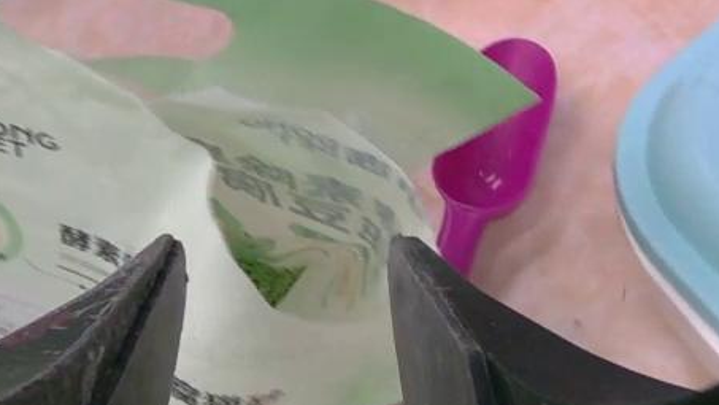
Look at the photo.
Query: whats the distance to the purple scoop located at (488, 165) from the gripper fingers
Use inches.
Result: 11.8
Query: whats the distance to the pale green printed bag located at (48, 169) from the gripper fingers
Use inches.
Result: 4.4
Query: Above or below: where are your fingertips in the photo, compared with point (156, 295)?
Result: above
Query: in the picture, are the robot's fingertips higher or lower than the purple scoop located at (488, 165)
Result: lower
